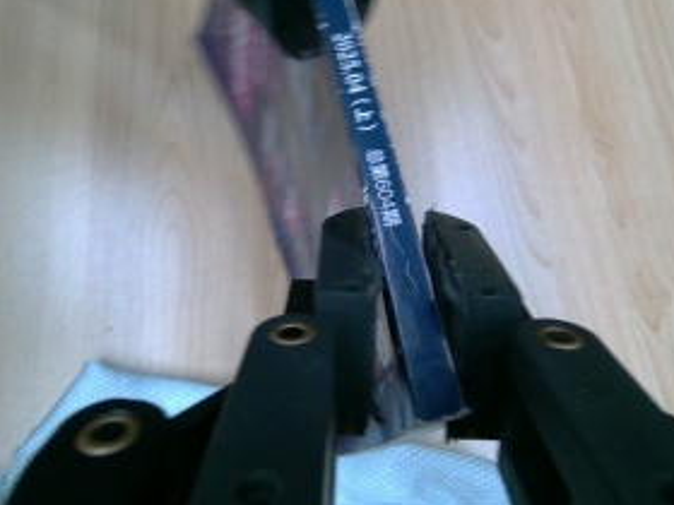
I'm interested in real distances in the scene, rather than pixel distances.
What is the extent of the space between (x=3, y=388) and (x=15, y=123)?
15.1 centimetres

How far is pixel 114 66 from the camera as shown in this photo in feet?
1.069

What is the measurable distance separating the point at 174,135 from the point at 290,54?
0.201 meters

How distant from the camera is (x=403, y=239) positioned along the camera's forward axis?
0.088 meters

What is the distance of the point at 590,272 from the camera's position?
1.054ft

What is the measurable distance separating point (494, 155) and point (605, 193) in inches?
3.08

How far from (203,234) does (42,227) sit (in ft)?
0.289

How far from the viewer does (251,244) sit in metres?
0.304

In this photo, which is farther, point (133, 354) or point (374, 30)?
point (374, 30)

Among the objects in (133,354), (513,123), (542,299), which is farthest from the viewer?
(513,123)

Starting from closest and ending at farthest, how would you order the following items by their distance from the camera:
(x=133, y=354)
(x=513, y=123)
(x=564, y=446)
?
(x=564, y=446) < (x=133, y=354) < (x=513, y=123)

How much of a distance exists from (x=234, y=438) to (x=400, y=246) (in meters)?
0.044

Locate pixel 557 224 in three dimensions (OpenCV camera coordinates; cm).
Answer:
(14.1, -1.8, 32.8)

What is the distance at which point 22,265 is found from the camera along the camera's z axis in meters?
0.287

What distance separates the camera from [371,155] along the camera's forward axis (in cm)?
9.3

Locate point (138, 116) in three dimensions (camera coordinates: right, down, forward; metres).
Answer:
(-0.120, -0.083, 0.318)

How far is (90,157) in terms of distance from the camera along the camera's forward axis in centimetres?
30.8

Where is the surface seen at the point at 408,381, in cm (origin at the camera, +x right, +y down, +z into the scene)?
(1.1, 1.9, 7.8)

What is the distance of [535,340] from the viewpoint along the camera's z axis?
69 mm

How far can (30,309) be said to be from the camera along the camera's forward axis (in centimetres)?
28.1

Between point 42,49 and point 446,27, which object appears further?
point 446,27

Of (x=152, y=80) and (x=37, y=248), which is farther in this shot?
(x=152, y=80)

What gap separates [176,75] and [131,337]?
164 mm
